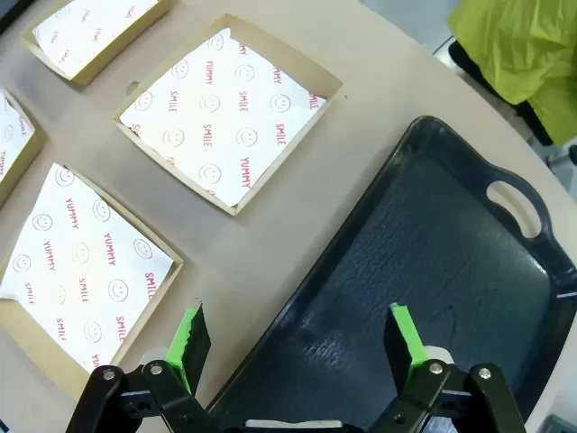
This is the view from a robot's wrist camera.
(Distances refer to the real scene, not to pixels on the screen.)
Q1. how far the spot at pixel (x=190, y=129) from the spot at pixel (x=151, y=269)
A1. 0.117 m.

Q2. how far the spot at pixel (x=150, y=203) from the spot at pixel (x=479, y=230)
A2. 0.295 m.

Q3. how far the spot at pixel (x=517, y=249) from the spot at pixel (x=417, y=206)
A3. 0.131 m.

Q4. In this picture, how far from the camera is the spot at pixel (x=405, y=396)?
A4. 0.076 m.

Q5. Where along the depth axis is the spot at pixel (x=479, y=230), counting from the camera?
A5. 0.276 m.

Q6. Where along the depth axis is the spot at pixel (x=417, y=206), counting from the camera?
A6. 0.269 m.

